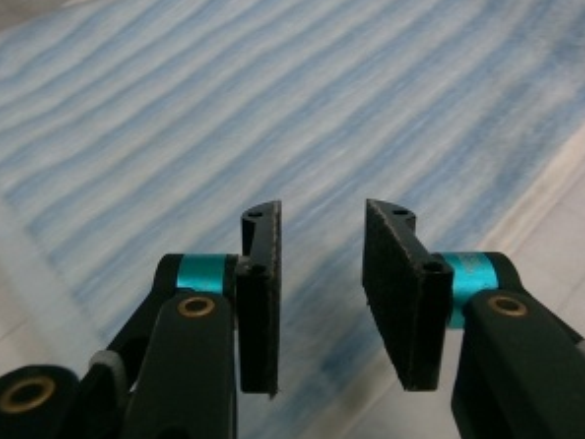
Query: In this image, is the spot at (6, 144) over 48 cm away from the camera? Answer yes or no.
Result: No.
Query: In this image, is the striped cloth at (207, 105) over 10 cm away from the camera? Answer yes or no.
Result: Yes.
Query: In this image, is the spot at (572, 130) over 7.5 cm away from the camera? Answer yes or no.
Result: Yes.
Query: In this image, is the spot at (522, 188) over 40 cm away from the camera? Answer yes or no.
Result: No.
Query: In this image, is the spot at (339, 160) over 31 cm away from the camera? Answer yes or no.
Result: No.
